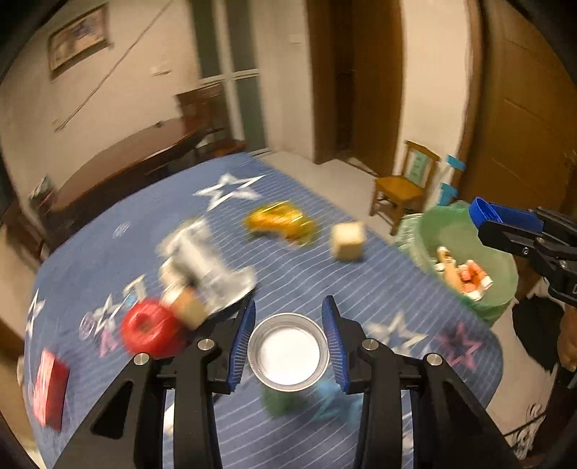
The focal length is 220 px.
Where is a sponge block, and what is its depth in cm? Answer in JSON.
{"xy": [347, 236], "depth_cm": 29.0}
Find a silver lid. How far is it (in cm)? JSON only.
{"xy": [287, 355], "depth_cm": 10.5}
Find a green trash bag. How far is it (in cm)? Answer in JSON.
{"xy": [447, 227], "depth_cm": 40.2}
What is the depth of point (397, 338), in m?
0.220
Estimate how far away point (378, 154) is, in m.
1.825
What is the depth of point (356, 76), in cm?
154.0
